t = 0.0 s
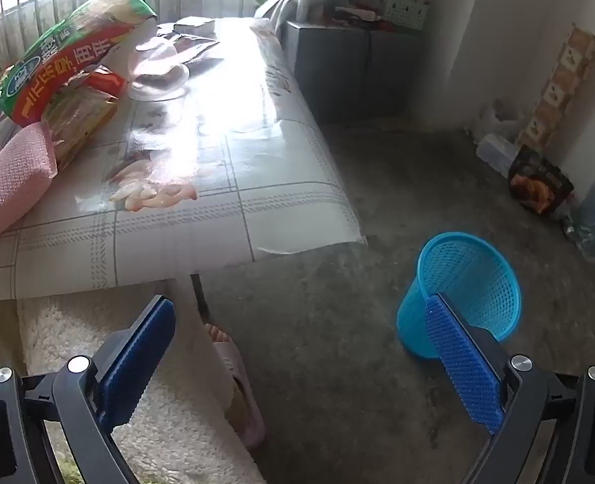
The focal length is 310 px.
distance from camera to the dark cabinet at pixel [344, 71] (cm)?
Relative to the camera, the dark cabinet at pixel [344, 71] sits at a depth of 99.8 centimeters.
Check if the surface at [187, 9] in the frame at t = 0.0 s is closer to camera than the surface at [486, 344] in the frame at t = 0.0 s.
No.
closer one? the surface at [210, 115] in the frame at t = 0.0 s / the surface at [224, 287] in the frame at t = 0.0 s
Of the surface at [210, 115] in the frame at t = 0.0 s and the surface at [224, 287] in the frame at t = 0.0 s, the one in front from the camera's view is the surface at [210, 115] in the frame at t = 0.0 s.
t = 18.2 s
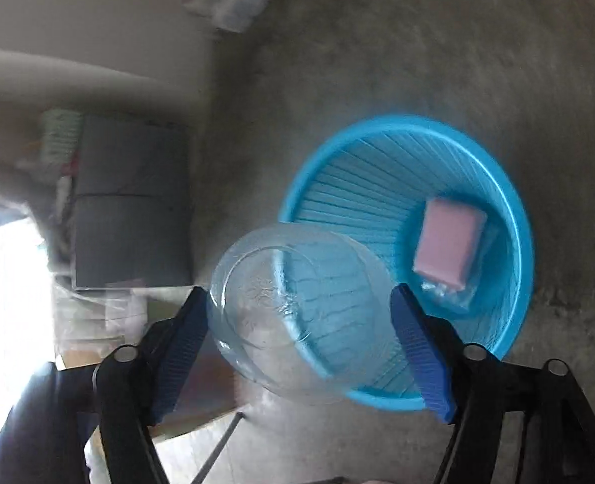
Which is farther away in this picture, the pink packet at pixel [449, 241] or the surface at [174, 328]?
Comparing the surface at [174, 328] and the pink packet at pixel [449, 241], the more distant object is the pink packet at pixel [449, 241].
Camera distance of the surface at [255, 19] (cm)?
Measured from the camera, the surface at [255, 19] is 80.5 centimeters away.
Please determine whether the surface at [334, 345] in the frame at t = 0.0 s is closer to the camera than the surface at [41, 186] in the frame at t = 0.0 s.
No.
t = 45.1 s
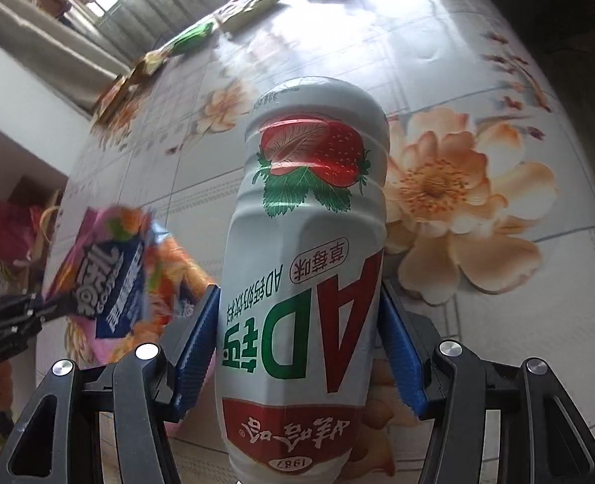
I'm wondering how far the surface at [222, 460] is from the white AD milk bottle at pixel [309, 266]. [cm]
Measured in 3D, the distance from the white AD milk bottle at pixel [309, 266] to the surface at [222, 460] is 13.5 centimeters.
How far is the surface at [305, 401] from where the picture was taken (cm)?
The surface at [305, 401] is at a depth of 8.1 centimeters.
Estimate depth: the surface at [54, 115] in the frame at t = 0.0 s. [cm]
In camera coordinates, the surface at [54, 115] in the frame at t = 0.0 s has a depth of 21.2 centimeters.
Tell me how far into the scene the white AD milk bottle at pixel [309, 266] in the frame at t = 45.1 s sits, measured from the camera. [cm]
The distance between the camera and the white AD milk bottle at pixel [309, 266] in the frame at t = 45.1 s comes out to 8.7 centimeters.
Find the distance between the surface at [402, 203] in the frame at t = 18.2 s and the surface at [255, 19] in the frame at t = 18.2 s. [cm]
distance from the surface at [402, 203] in the frame at t = 18.2 s to the surface at [255, 19] in the frame at t = 18.2 s is roughly 82.8 centimeters
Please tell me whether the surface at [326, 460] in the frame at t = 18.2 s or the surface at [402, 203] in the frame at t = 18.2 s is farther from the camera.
Between the surface at [402, 203] in the frame at t = 18.2 s and the surface at [326, 460] in the frame at t = 18.2 s, the one that lies farther from the camera is the surface at [326, 460] in the frame at t = 18.2 s.
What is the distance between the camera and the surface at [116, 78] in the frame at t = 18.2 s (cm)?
Measured from the camera, the surface at [116, 78] in the frame at t = 18.2 s is 80.3 centimeters away.
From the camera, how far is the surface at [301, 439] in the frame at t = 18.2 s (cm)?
Along the camera's viewing axis, the surface at [301, 439] in the frame at t = 18.2 s is 60.3 centimeters out.
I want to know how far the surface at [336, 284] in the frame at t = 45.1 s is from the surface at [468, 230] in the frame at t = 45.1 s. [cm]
As the crow flies, the surface at [336, 284] in the frame at t = 45.1 s to the surface at [468, 230] in the frame at t = 45.1 s is 7.8 centimeters.
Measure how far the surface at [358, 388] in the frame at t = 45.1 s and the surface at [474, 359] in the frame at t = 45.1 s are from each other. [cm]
The straight-line distance between the surface at [358, 388] in the frame at t = 45.1 s and the surface at [474, 359] in the frame at t = 45.1 s is 3.7 centimeters.
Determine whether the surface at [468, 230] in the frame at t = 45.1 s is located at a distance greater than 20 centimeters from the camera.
No.
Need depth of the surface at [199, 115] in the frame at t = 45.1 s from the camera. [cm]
The camera depth at the surface at [199, 115] in the frame at t = 45.1 s is 26.6 centimeters.
